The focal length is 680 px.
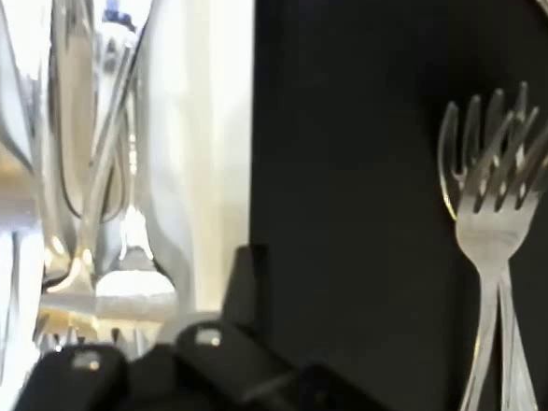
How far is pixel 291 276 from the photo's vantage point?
0.22 metres

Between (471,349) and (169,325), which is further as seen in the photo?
(471,349)

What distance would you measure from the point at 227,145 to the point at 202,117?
35 millimetres

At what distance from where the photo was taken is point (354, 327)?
0.23 meters

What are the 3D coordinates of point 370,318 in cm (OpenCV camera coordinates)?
(3.3, 3.9, 23.0)

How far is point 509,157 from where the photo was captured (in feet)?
0.67

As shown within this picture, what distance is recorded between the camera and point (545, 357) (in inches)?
9.62

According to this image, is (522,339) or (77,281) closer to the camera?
(77,281)

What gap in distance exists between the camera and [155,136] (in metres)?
0.19

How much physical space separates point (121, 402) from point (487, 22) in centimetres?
14.1

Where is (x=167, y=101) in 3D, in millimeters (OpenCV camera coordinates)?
(-28, -28, 184)

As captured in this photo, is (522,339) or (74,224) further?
(522,339)

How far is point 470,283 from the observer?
227mm

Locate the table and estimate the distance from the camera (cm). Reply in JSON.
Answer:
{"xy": [366, 106], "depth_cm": 19.7}

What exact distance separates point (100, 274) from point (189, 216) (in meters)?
0.03

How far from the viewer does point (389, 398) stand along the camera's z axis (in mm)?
247

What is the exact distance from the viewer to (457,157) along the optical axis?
0.675 feet

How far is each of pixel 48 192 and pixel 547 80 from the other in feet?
0.48
